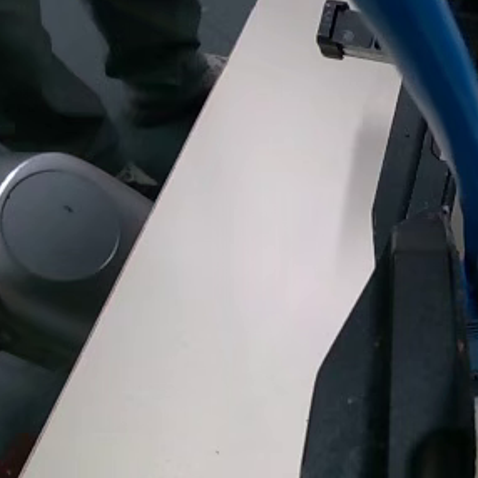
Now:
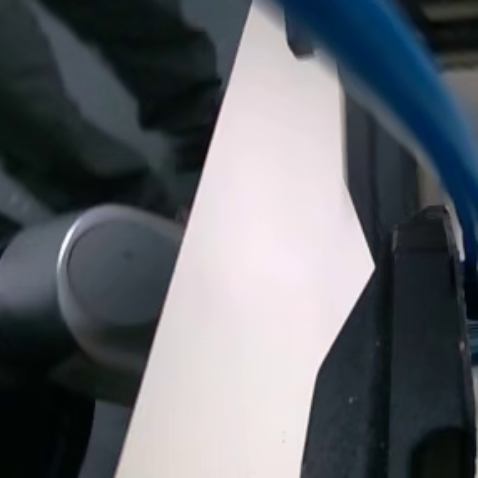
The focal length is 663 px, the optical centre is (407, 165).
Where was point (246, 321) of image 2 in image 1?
[199, 319]
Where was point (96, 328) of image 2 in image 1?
[18, 276]
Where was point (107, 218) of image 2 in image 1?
[58, 166]
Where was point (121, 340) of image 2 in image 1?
[43, 294]
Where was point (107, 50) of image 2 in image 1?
out of view
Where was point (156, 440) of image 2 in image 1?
[74, 431]
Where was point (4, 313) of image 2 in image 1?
out of view
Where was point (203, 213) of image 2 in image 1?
[174, 190]
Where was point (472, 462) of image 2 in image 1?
on the gripper
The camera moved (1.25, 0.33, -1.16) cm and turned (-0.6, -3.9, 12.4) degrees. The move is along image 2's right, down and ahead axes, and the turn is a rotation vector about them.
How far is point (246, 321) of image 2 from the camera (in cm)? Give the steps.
Same point in image 1: (199, 319)
Lens distortion: small
Without the rotation = (199, 319) rotated by (0.6, 3.9, -12.4) degrees = (284, 345)
Shift in x = 284 - 246 = 38 px
Pixels from centre = 284 - 407 = -123 px
Depth = (focal length * move right - pixels from centre * move ahead) / shift = (663 * 1.25 - (-123) * (-1.16)) / 38 = (828.75 - 142.68) / 38 = 686.07 / 38 = 18.1 cm
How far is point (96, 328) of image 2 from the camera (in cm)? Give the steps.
Same point in image 1: (18, 276)
Lens distortion: too large to triangulate
Estimated depth ~ 33.2 cm
